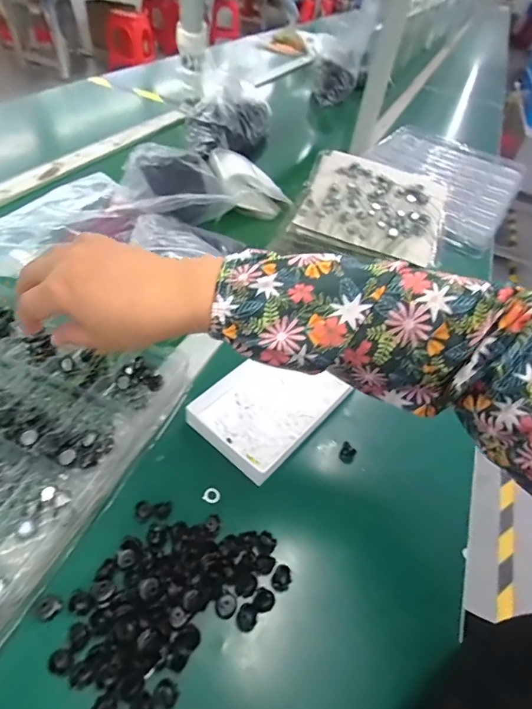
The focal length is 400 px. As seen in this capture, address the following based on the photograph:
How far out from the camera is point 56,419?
37.0 cm

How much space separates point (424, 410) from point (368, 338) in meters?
0.077

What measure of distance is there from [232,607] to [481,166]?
106.3 centimetres

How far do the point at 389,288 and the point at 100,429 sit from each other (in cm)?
28.3

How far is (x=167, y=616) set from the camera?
28.6 centimetres

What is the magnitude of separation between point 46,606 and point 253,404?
235mm

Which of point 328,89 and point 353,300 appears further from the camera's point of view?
point 328,89

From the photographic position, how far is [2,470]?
34.0 centimetres

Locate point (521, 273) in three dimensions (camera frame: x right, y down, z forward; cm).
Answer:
(142.5, -45.2, 225.2)

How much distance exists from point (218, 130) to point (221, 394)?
670 millimetres

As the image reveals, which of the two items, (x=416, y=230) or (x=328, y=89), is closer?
(x=416, y=230)

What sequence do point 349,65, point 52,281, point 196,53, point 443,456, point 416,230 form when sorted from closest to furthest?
1. point 52,281
2. point 443,456
3. point 416,230
4. point 196,53
5. point 349,65

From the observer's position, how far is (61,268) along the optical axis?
24.6 cm

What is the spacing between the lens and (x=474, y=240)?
0.696 m

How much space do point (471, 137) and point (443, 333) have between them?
2.254m

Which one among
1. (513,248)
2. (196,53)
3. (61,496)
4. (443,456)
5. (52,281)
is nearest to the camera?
(52,281)

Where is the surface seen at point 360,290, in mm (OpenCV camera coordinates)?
(58, -39, 249)

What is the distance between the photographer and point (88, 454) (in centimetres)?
34.5

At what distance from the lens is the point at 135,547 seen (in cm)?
31.1

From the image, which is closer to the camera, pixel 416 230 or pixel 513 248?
pixel 416 230

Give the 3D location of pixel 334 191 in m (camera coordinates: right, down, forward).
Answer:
(0.099, -0.235, 0.584)

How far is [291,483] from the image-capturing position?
471mm

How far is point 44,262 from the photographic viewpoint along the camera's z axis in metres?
0.262
